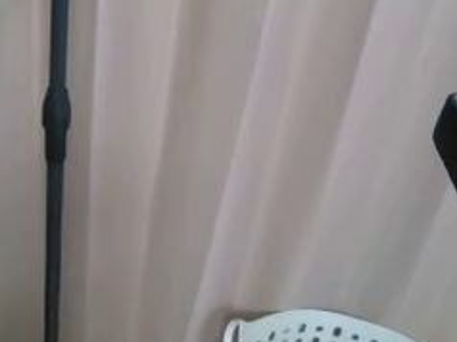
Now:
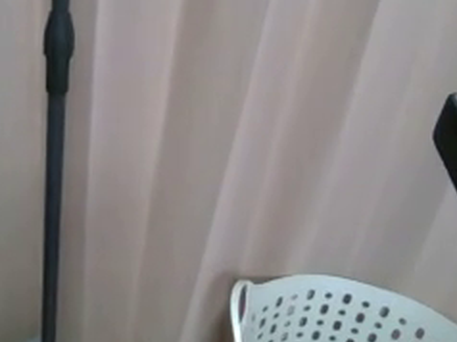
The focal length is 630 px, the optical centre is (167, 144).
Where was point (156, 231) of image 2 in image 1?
[153, 269]
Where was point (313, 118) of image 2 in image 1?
[301, 166]
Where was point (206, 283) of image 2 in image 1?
[201, 318]
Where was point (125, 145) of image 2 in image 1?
[122, 191]
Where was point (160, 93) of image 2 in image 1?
[154, 142]
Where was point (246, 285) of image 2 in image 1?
[239, 323]
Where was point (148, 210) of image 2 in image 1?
[145, 249]
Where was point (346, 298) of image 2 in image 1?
[336, 331]
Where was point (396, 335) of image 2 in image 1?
out of view
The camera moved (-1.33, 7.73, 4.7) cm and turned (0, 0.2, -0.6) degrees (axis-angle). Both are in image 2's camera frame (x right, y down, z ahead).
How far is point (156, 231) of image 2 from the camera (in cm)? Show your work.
Match in image 1: (153, 269)
Lens distortion: small
Corrected for the turn = (153, 269) rotated by (0, -0.2, 0.6) degrees = (149, 269)
Shift in y = 269 - 231 = 38 px
Pixels from centre = 269 - 144 = 125 px
Depth = (focal length · move down - pixels from centre · move ahead) / shift = (630 · 7.73 - 125 · 4.7) / 38 = (4869.9 - 587.5) / 38 = 4282.4 / 38 = 112.7 cm
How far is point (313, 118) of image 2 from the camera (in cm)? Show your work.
Match in image 1: (301, 166)
Lens distortion: small
Corrected for the turn = (301, 166) rotated by (0, -0.2, 0.6) degrees = (298, 167)
Shift in y = 167 - 118 = 49 px
Pixels from centre = 167 - 144 = 23 px
Depth = (focal length · move down - pixels from centre · move ahead) / shift = (630 · 7.73 - 23 · 4.7) / 49 = (4869.9 - 108.1) / 49 = 4761.8 / 49 = 97.2 cm
